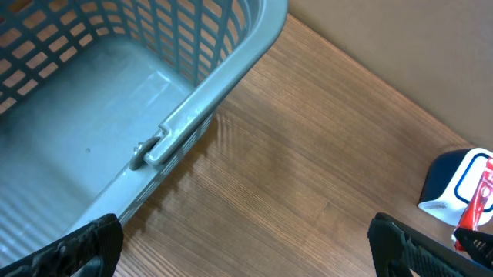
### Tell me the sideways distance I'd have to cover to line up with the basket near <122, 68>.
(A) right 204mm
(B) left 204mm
B

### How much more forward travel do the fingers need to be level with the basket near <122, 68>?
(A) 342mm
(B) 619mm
A

